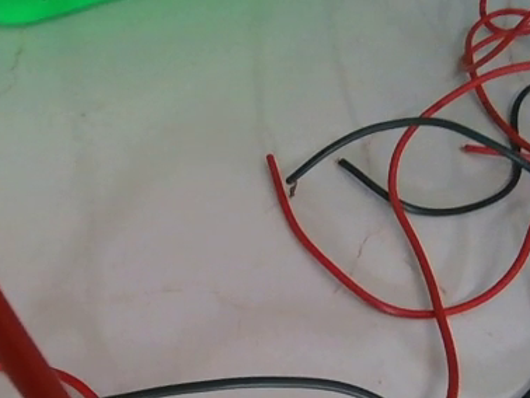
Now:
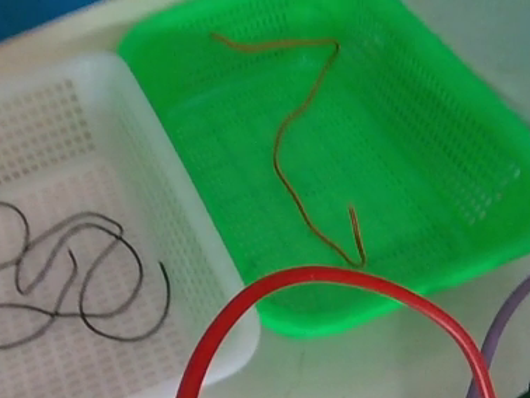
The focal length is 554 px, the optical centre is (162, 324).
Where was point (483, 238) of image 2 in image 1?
out of view
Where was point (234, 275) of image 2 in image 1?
out of view
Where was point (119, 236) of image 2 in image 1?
out of view
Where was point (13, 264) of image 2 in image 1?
out of view
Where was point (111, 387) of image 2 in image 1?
out of view
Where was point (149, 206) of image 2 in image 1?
out of view
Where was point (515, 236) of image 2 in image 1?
out of view
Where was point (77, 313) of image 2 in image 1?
out of view
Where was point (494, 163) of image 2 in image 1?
out of view
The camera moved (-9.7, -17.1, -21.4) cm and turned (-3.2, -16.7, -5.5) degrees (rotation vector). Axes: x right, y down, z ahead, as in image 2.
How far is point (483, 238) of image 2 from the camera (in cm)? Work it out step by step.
Match in image 1: out of view, so can't triangulate
Estimated depth ≈ 46.9 cm
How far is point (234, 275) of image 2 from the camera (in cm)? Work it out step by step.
Match in image 1: out of view, so can't triangulate
Estimated depth ≈ 39.0 cm
